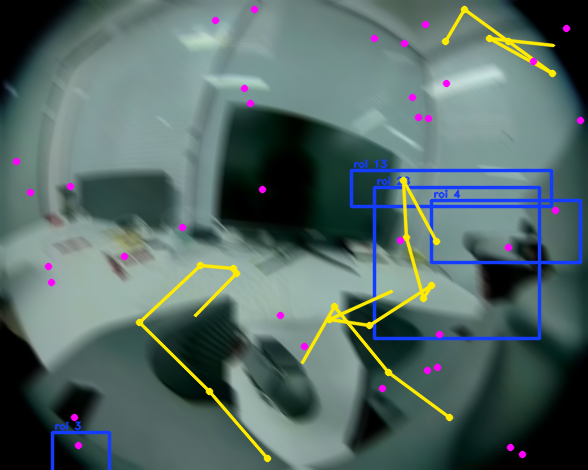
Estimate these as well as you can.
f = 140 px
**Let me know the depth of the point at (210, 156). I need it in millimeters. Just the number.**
450

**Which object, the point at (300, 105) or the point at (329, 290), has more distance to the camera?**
point at (300, 105)

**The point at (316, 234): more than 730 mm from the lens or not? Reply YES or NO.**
NO

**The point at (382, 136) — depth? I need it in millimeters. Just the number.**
540

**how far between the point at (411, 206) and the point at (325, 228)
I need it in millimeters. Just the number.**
675

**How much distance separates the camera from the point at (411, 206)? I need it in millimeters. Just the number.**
693

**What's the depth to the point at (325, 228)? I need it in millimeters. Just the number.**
450

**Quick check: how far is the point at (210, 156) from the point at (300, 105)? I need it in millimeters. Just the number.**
417

